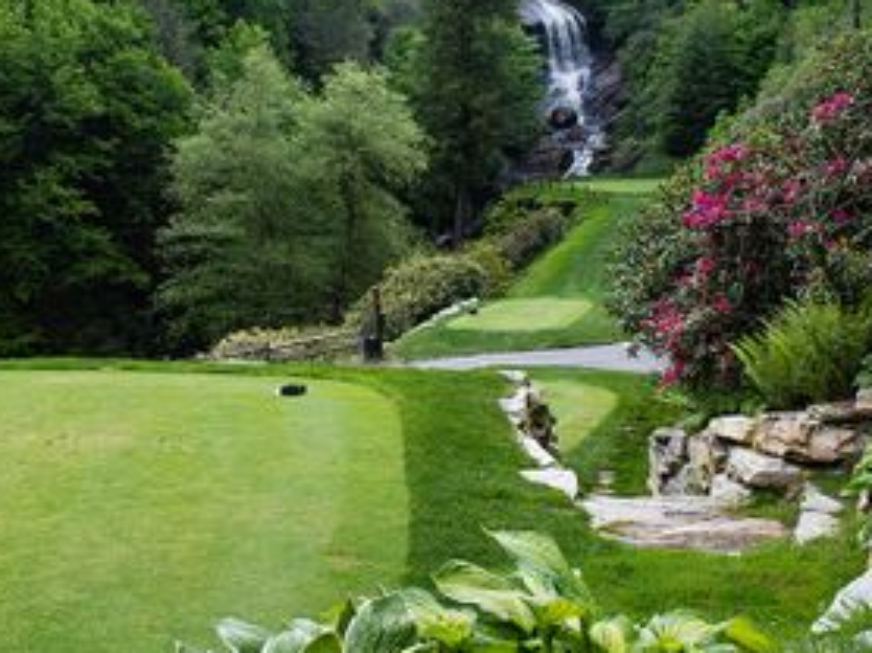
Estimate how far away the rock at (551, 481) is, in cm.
635.7
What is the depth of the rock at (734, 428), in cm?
752.0
